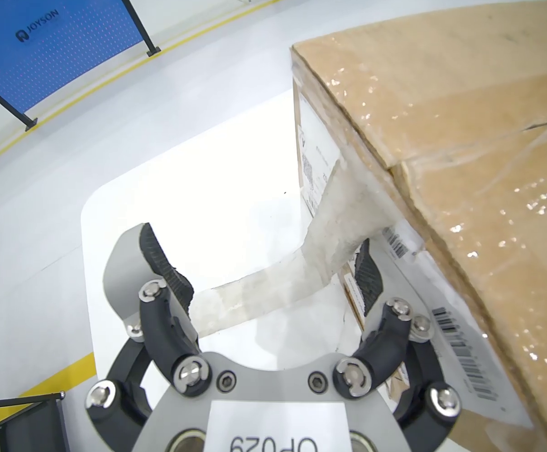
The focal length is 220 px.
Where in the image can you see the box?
(443, 122)

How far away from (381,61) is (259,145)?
0.232 meters

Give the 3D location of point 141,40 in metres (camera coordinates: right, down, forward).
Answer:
(-1.295, -1.820, 2.005)

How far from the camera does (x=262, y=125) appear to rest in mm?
357

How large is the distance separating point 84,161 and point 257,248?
1822mm

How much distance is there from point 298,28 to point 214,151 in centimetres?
219.9

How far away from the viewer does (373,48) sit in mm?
132

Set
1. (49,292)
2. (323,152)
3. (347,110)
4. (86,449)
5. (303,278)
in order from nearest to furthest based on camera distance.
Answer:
(347,110), (323,152), (303,278), (86,449), (49,292)

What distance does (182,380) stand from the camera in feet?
0.199

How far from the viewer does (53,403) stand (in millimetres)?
753

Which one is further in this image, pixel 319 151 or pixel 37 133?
pixel 37 133

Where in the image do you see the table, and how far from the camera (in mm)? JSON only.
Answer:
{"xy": [194, 177], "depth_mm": 327}

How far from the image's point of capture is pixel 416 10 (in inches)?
68.17

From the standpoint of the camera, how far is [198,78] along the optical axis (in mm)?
1679

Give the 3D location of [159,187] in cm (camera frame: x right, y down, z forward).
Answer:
(-17.6, -6.0, 32.8)

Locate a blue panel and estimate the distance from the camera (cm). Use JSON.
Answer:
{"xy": [57, 36], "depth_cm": 163.5}

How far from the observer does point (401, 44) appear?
0.429 ft

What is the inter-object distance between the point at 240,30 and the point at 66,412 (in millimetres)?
2946

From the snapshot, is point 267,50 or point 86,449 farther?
point 267,50

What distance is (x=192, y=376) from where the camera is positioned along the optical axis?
61 mm
